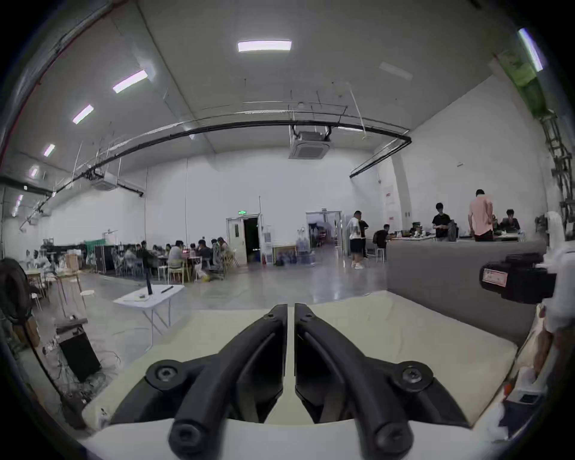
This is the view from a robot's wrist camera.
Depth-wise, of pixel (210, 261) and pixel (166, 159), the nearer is pixel (210, 261).
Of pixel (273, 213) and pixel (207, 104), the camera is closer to pixel (207, 104).
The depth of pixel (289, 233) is 23.9 ft.
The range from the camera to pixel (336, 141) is 23.1 ft.
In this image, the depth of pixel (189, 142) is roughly 18.5 ft.
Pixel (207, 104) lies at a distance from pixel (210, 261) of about 15.5 ft.
